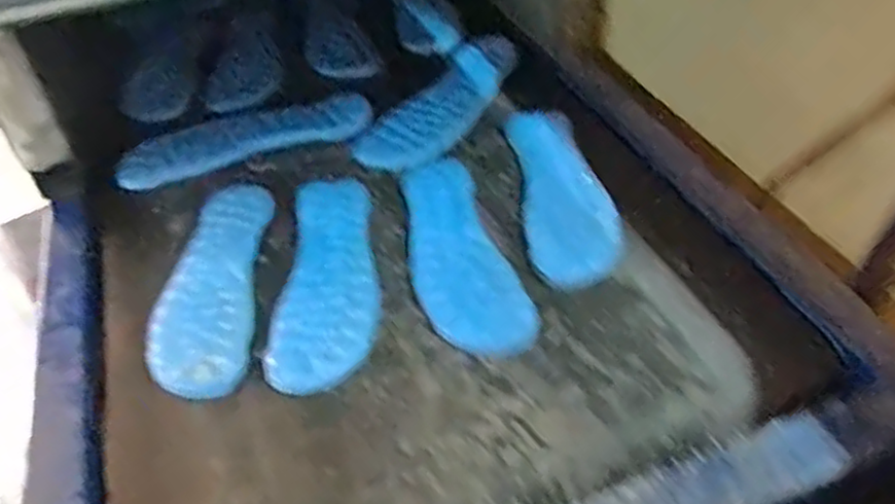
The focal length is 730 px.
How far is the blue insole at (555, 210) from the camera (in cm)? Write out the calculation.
Endpoints: (548, 111), (585, 286)
True size ~ 16.4 cm
Apparent size = sqrt((585 - 548)**2 + (286 - 111)**2) = 179 px
Depth = focal length * true size / apparent size = 730 * 16.4 / 179 = 66.9 cm
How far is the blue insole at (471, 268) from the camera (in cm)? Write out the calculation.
Endpoints: (410, 170), (502, 355)
True size ~ 17.9 cm
Apparent size = sqrt((502 - 410)**2 + (355 - 170)**2) = 207 px
Depth = focal length * true size / apparent size = 730 * 17.9 / 207 = 63.1 cm
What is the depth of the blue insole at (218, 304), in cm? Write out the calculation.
Endpoints: (225, 188), (189, 399)
True size ~ 18.3 cm
Apparent size = sqrt((225 - 189)**2 + (399 - 188)**2) = 214 px
Depth = focal length * true size / apparent size = 730 * 18.3 / 214 = 62.4 cm
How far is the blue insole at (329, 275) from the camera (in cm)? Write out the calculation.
Endpoints: (353, 179), (308, 394)
True size ~ 18.6 cm
Apparent size = sqrt((353 - 308)**2 + (394 - 179)**2) = 220 px
Depth = focal length * true size / apparent size = 730 * 18.6 / 220 = 61.7 cm
